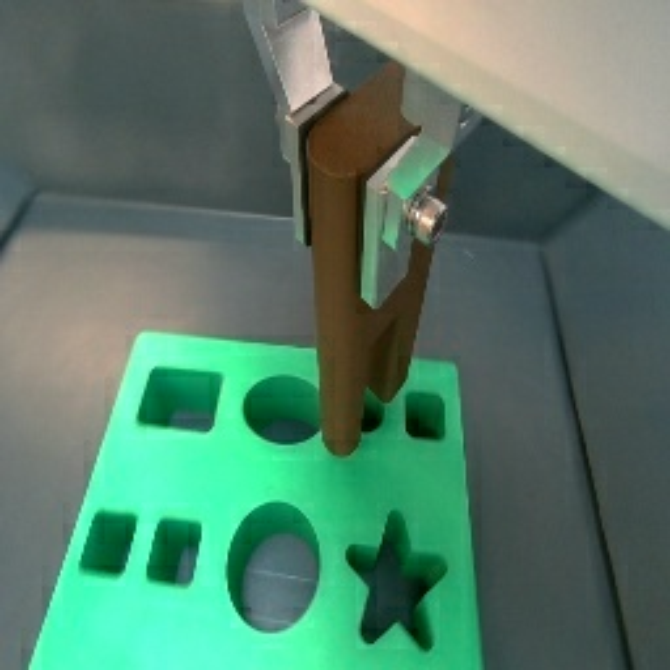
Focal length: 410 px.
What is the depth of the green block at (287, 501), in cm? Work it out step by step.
True size ≈ 23.1 cm
Edges: (85, 501), (467, 501)
Apparent size = 467 − 85 = 382 px
Depth = focal length × true size ÷ apparent size = 410 × 23.1 ÷ 382 = 24.8 cm
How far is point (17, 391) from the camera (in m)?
0.334
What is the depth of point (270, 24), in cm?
10.9
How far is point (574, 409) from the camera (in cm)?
33.0
